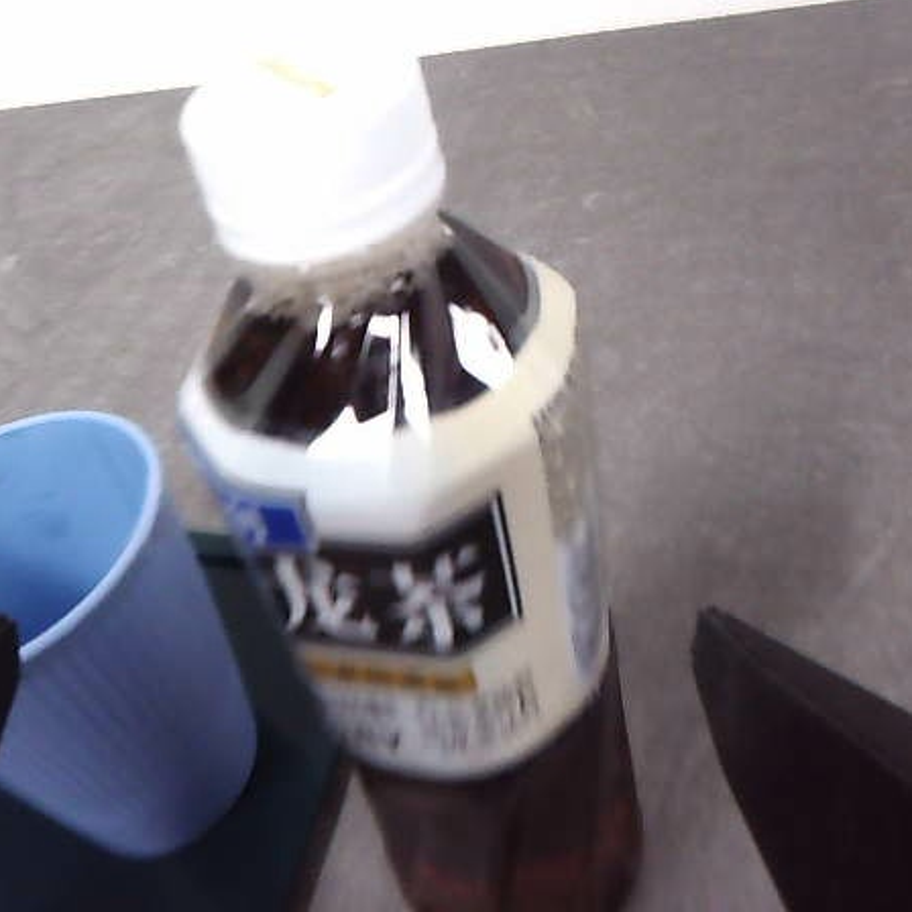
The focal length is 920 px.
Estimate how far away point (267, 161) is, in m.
0.10
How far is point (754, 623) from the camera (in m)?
0.27
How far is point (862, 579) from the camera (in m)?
0.27
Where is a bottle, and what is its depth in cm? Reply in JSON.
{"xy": [385, 418], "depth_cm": 10.7}
